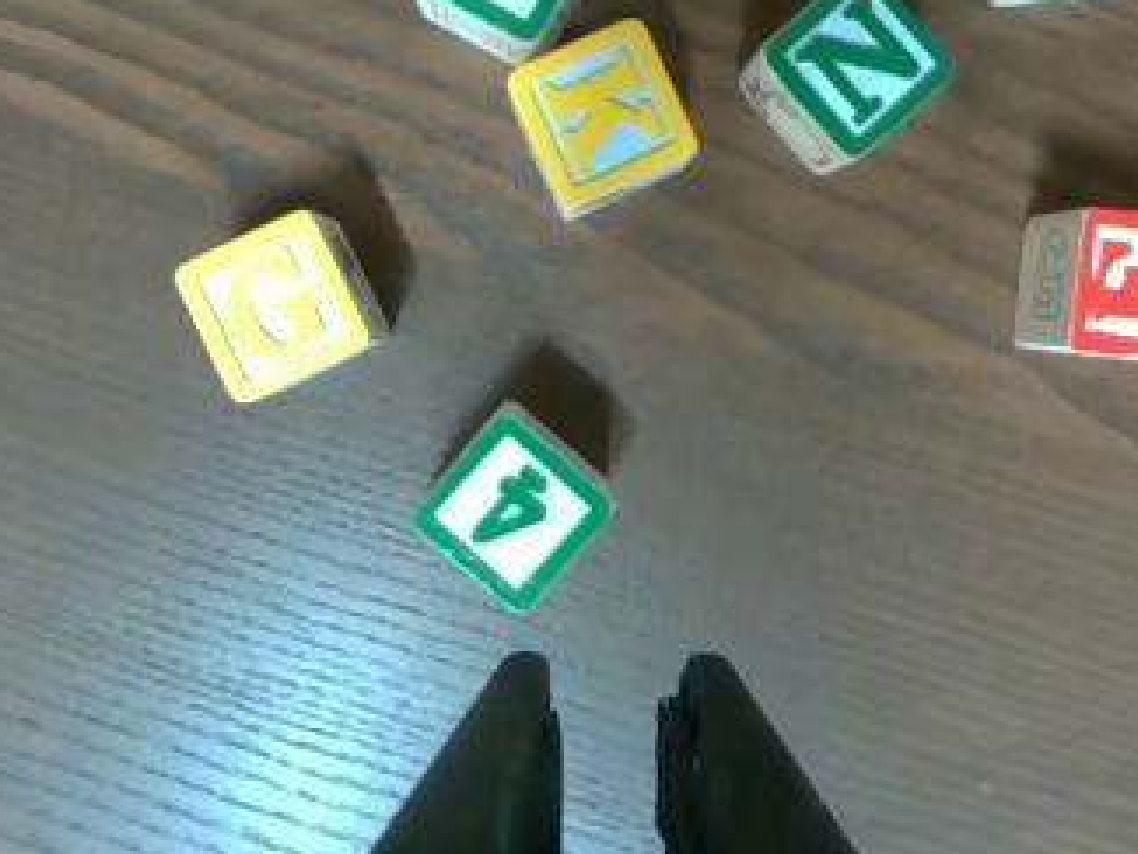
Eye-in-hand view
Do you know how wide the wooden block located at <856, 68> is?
About 3.7 cm, judging by the image.
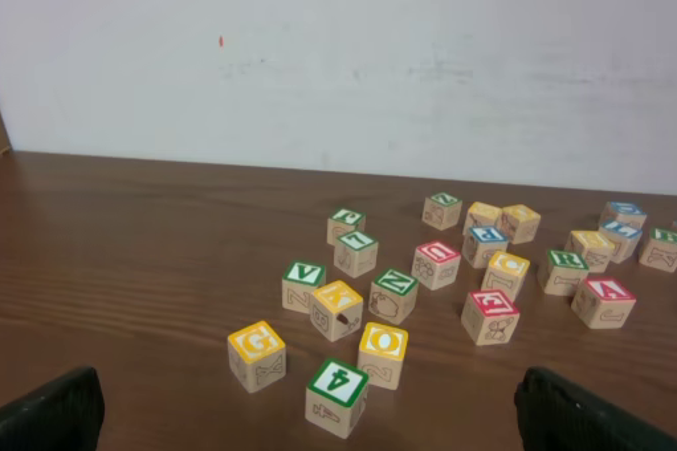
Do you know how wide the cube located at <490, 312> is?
About 4.2 cm, judging by the image.
